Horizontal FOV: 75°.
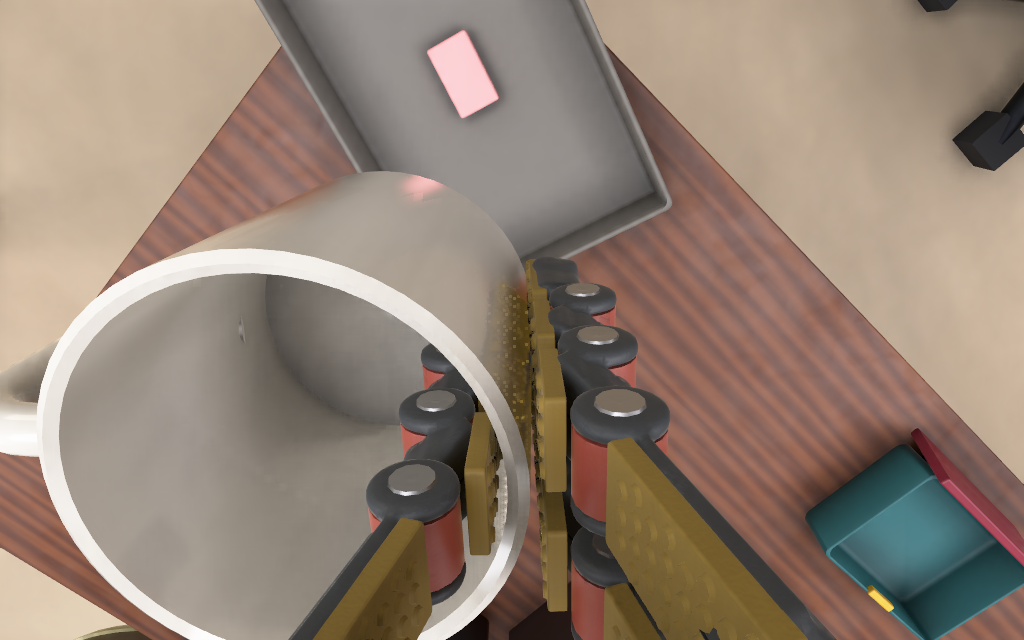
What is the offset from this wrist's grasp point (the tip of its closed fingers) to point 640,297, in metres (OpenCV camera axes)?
(0.100, -0.029, 0.360)

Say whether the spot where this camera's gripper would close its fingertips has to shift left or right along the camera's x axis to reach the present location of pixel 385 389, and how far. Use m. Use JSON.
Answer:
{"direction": "left", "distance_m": 0.042}

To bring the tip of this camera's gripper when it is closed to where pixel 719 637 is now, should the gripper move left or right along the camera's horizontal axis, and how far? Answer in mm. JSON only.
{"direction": "right", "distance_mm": 19}

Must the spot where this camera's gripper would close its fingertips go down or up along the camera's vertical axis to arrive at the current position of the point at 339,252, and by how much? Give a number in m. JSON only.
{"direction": "up", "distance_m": 0.022}

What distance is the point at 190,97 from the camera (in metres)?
1.208

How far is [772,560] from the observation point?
2.040ft

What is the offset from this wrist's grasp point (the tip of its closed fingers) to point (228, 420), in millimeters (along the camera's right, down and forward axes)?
(-77, 16, 8)

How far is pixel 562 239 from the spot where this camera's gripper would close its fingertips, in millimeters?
343

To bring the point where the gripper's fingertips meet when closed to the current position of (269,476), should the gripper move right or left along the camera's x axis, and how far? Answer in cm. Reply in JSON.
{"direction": "left", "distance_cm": 6.6}

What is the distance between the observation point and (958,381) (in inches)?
54.62

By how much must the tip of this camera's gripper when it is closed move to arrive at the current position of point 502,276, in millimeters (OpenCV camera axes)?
(-4, -21, -8)

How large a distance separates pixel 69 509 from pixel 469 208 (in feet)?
0.370

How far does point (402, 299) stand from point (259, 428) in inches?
4.01

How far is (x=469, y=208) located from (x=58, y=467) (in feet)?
0.360

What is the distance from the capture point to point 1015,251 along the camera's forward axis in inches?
50.52

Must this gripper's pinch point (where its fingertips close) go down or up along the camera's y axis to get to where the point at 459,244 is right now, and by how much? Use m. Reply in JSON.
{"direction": "up", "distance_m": 0.028}

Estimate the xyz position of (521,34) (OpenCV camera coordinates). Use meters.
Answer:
(0.006, -0.195, 0.455)

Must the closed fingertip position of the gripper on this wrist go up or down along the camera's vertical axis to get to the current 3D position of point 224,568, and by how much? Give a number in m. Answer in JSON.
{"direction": "down", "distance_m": 0.045}

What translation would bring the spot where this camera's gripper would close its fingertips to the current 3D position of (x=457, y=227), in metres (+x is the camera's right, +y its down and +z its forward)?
(-0.015, -0.033, -0.010)

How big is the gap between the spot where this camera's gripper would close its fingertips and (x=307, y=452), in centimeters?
7.2
